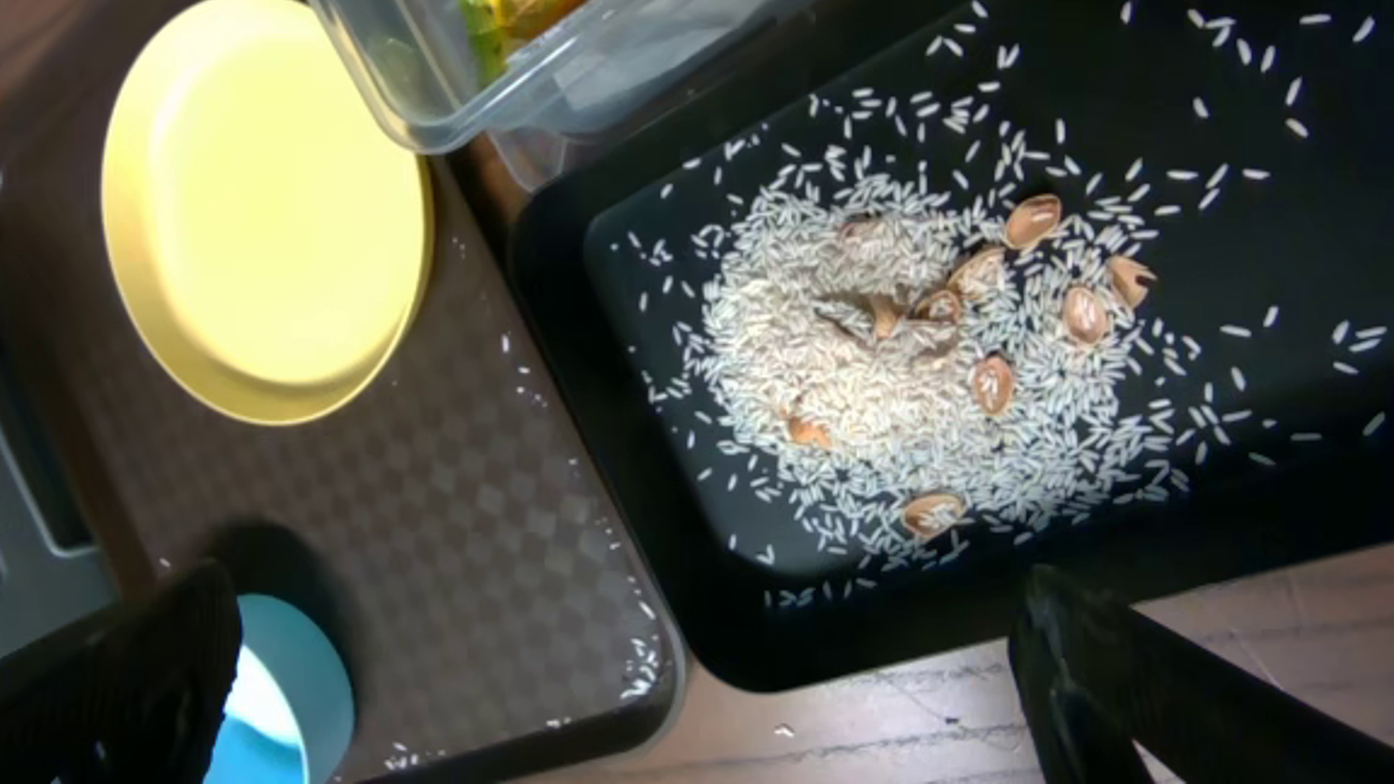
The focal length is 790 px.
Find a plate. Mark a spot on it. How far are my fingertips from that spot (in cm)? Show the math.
Where the fingertips would meet: pixel (613, 633), depth ≈ 9.5 cm
Plate: pixel (265, 194), depth ≈ 35.7 cm
Ahead = object depth - fingertip depth = 35.7 - 9.5 = 26.2 cm
Right of the fingertips ≈ -15.9 cm
Down from the fingertips ≈ -10.3 cm
Straight-line distance = √(ahead² + right² + down²) = √(26.2² + (-15.9)² + (-10.3)²) = 32.3 cm
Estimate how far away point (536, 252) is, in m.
0.297
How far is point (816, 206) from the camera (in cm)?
26.6
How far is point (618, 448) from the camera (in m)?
0.296
